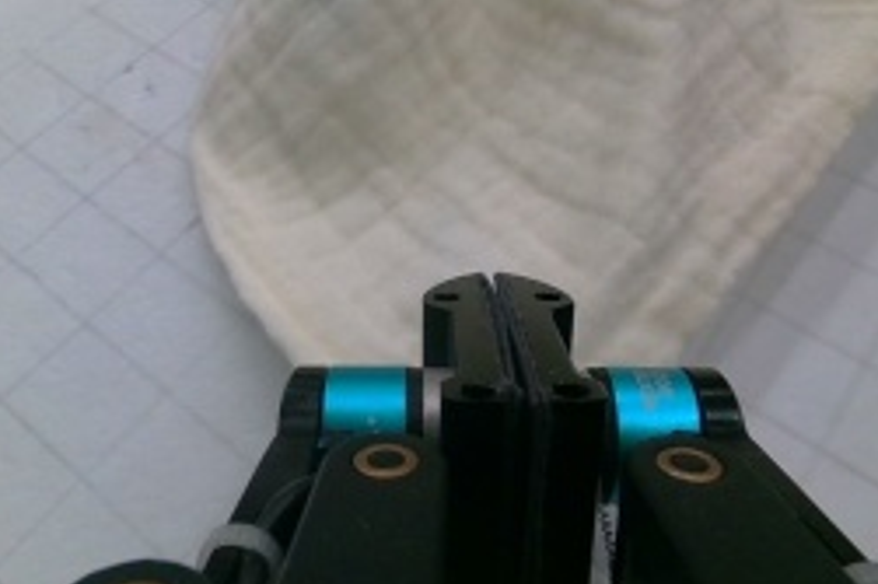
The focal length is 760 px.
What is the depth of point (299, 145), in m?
0.155
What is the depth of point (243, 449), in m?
0.131
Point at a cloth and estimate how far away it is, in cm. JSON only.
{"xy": [547, 75], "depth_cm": 15.7}
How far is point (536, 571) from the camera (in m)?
0.081
